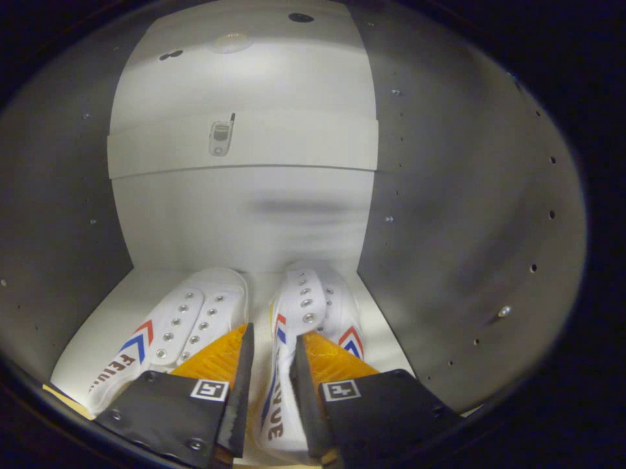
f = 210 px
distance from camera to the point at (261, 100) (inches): 7.2
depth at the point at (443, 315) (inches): 4.6
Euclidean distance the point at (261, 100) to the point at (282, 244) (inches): 7.8
